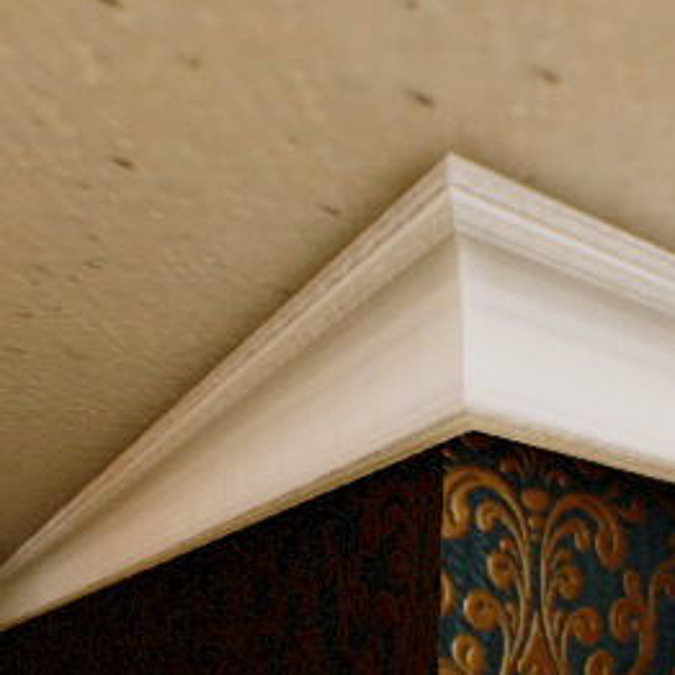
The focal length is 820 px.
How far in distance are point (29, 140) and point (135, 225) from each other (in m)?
0.15

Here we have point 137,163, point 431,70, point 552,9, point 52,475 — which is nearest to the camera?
point 552,9

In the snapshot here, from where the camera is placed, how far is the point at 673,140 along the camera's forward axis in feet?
2.47

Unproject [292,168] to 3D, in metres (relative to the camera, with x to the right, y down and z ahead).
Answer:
(-0.04, -0.16, 0.84)

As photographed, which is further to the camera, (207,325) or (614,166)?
(207,325)

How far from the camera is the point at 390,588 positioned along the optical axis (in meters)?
0.91

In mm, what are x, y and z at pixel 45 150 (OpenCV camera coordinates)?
(-285, -177, 847)

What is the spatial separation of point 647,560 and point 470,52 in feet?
2.10

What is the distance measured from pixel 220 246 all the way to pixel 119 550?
3.89 ft

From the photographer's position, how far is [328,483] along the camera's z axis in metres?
1.08

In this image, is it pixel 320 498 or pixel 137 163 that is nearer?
pixel 137 163

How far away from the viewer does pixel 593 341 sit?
2.94ft

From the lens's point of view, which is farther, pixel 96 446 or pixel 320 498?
pixel 96 446

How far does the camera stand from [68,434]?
1.67 m

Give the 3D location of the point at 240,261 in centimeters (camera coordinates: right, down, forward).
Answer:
(-11, -9, 101)

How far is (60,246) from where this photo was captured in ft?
3.31

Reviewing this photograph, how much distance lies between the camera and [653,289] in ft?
2.95

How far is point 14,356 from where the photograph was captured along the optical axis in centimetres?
133

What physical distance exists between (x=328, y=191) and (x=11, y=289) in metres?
0.50

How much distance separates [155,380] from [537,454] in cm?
68

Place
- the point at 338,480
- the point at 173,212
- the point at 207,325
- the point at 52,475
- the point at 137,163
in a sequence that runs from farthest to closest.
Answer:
1. the point at 52,475
2. the point at 207,325
3. the point at 338,480
4. the point at 173,212
5. the point at 137,163

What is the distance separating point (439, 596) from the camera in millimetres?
820

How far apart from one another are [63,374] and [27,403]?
19 centimetres
